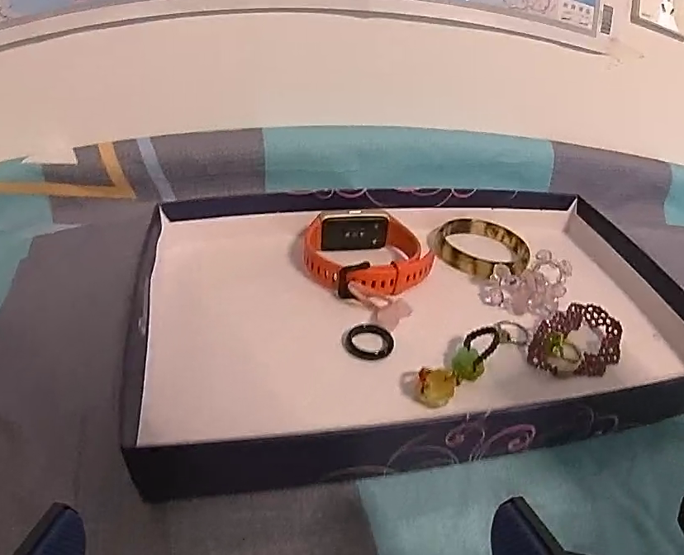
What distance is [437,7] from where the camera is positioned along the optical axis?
35.7cm

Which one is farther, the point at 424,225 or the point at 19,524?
the point at 424,225

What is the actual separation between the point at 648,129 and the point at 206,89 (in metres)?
0.43

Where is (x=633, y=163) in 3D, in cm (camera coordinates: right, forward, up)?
(29.8, 45.1, 12.6)

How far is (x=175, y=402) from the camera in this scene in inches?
7.73

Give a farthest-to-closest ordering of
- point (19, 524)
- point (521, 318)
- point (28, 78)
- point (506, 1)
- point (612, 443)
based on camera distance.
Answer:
1. point (506, 1)
2. point (28, 78)
3. point (521, 318)
4. point (612, 443)
5. point (19, 524)

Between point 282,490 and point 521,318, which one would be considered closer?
point 282,490

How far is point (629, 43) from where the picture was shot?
39.7cm

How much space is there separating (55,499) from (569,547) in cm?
19.2

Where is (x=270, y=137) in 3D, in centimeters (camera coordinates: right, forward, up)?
(-5.1, 37.1, 10.6)

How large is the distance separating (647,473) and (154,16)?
1.324ft

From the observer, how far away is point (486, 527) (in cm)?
16.1

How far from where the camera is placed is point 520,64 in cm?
39.4

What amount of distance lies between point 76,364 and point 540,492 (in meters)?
0.21

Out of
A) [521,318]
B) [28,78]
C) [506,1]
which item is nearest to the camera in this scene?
[521,318]

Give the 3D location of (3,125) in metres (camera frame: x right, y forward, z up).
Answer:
(-0.255, 0.321, 0.131)

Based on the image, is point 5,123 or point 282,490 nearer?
point 282,490

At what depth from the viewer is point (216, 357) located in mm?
222

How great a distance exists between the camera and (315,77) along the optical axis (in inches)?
14.54

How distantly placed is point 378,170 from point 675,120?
352 millimetres

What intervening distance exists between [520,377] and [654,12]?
1.363 ft

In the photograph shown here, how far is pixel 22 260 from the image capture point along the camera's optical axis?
28.3 centimetres

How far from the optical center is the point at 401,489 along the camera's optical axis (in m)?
0.17
